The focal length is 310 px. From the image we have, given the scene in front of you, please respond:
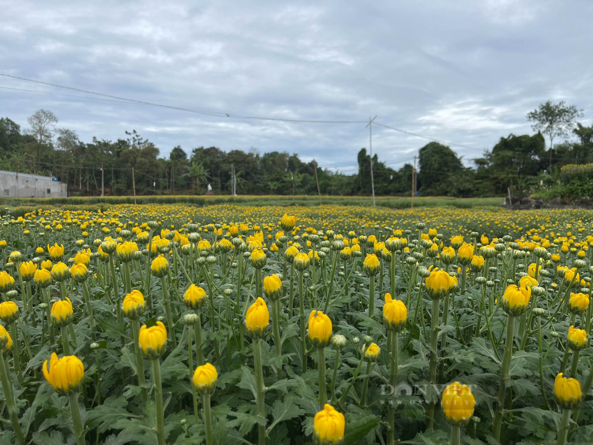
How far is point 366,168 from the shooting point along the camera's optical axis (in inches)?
2271

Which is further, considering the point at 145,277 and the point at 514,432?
the point at 145,277

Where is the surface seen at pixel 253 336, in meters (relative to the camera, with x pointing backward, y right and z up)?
(-1.02, -0.14, -0.37)

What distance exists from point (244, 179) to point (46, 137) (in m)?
33.8

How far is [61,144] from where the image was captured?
56656mm

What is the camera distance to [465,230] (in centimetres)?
888

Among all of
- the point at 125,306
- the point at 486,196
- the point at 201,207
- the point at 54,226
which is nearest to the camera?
the point at 125,306

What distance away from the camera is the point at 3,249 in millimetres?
3531

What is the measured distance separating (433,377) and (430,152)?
59.9 m

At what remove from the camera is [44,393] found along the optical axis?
1.31 m

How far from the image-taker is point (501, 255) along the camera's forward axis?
8.31 ft

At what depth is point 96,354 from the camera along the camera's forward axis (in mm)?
1584

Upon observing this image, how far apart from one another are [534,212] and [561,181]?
14.9 m

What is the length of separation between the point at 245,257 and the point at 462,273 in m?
1.42

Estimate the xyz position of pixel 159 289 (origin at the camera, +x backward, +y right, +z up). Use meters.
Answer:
(-2.09, -0.91, -0.44)

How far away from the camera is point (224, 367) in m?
1.64

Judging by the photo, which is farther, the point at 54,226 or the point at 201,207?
the point at 201,207

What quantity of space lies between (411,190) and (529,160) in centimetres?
1680

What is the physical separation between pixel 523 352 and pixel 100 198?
32115 millimetres

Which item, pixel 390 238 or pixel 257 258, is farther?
pixel 390 238

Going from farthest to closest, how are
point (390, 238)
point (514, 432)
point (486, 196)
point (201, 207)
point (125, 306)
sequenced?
point (486, 196) > point (201, 207) > point (390, 238) > point (514, 432) > point (125, 306)

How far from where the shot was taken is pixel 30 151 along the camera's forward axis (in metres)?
51.7

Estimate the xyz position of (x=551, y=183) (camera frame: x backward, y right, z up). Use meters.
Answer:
(-25.27, 20.55, 3.11)
